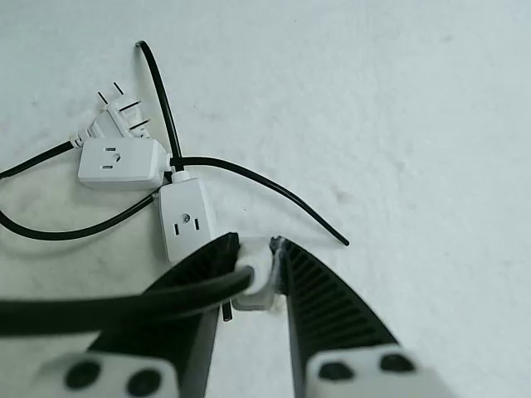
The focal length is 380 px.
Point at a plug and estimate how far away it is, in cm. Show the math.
Position in the image: (187, 213)
Endpoints: (161, 219), (212, 211)
Size in pixels = sqrt((212 - 161)^2 + (219 - 211)^2) = 52 px
Physical size ≈ 3.0 cm
Distance = focal length * physical size / size in pixels = 380 * 3.0 / 52 = 21.9 cm
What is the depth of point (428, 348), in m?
0.21
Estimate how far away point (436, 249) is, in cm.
23.1
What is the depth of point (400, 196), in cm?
24.4
